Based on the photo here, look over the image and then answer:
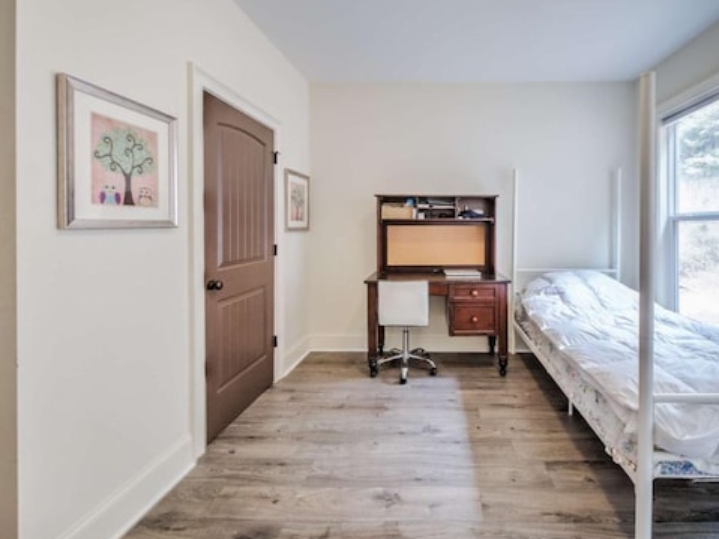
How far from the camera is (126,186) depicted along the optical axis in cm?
164

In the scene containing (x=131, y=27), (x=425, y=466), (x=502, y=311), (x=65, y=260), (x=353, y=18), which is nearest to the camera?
(x=65, y=260)

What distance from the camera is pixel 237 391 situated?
8.56 ft

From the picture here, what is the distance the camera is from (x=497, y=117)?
3694 mm

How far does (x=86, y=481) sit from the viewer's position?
4.98ft

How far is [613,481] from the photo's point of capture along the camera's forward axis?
183 cm

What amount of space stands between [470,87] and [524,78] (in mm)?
482

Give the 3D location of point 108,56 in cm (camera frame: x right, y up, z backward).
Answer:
(-92, 79, -155)

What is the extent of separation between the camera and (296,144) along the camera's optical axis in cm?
357

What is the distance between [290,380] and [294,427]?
78 centimetres

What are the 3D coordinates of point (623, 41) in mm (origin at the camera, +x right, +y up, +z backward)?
(1928, 1660, -2773)

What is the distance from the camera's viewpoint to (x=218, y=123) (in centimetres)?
232

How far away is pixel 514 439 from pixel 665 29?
291 centimetres

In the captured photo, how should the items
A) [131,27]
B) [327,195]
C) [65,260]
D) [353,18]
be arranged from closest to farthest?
[65,260] < [131,27] < [353,18] < [327,195]

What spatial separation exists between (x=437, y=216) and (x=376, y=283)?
3.00 ft

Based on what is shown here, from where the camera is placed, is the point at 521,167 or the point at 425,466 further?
the point at 521,167

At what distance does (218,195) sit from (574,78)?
3.25m

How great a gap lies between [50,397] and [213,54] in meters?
1.82

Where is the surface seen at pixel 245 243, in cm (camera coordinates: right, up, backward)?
(-73, 17, -268)

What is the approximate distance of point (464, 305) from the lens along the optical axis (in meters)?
3.25

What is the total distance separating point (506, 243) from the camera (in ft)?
12.3

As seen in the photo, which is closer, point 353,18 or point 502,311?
point 353,18

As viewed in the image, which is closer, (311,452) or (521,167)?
(311,452)
